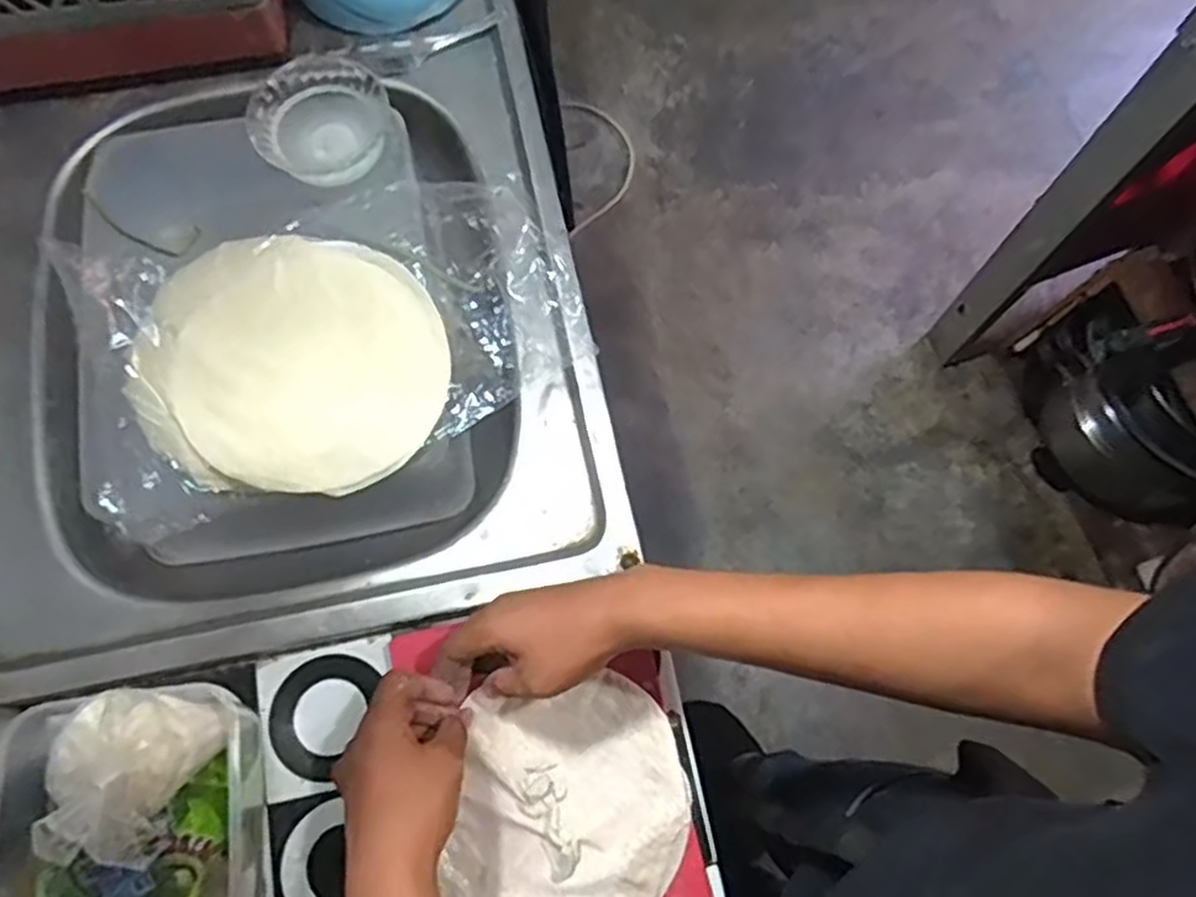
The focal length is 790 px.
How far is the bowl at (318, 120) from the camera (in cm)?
65.7
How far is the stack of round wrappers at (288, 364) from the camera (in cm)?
58.7
